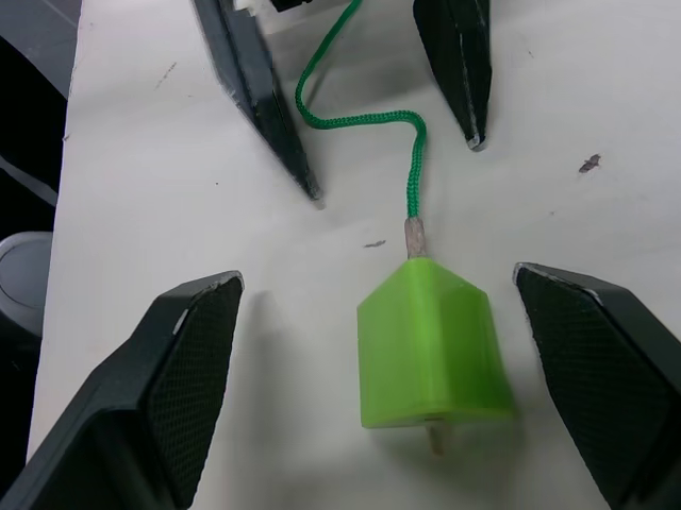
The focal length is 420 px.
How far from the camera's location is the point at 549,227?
0.10m

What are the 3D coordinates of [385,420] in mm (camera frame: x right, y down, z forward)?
(9, 33, 81)

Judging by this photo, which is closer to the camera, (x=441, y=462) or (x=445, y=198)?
(x=441, y=462)

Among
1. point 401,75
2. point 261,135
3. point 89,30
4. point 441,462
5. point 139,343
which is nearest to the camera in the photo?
point 139,343

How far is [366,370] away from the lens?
0.09 metres

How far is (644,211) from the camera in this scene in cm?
10.0

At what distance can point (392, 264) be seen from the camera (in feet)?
0.35

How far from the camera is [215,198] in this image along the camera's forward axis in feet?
0.42

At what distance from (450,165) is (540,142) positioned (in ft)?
0.08

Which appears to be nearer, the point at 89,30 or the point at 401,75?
the point at 401,75

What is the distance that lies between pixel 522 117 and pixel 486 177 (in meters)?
0.02

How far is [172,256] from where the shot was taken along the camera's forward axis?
12.3 centimetres

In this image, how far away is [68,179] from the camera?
147mm

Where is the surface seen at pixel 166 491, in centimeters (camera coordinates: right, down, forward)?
(-2.7, 3.7, 6.4)

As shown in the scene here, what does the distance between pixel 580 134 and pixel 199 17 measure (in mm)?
107

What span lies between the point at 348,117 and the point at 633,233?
0.08 m

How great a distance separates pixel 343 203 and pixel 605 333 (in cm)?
7.1

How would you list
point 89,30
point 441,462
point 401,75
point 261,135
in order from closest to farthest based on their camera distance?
1. point 441,462
2. point 261,135
3. point 401,75
4. point 89,30

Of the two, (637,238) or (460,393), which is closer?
(460,393)

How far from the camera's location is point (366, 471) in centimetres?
8.7

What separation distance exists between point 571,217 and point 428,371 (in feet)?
0.20

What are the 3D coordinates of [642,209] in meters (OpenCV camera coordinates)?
(0.073, -0.010, 0.100)

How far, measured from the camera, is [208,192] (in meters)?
0.13
